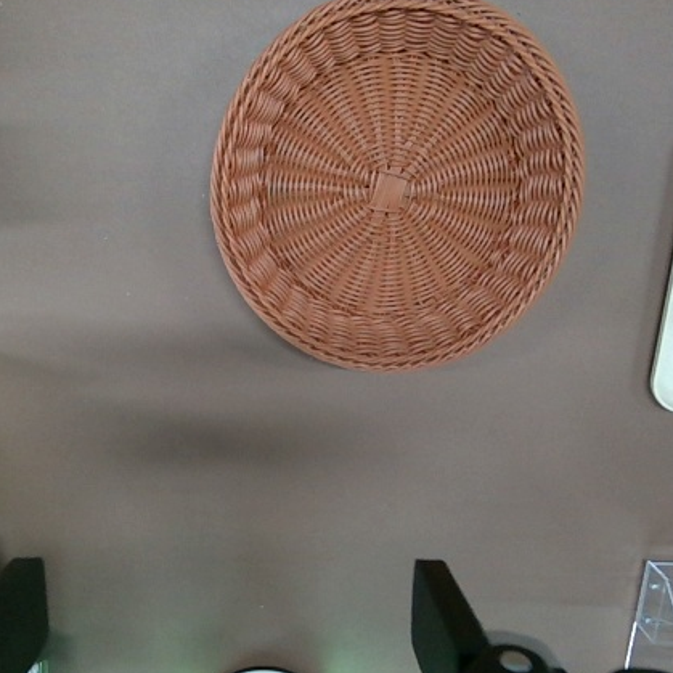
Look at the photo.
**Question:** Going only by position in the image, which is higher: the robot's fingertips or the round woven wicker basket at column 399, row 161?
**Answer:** The round woven wicker basket at column 399, row 161.

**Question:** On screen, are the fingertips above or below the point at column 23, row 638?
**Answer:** Above.

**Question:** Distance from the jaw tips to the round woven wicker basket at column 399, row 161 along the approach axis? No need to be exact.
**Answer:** 39 cm.

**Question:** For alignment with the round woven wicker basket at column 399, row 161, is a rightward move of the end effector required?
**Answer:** Yes.

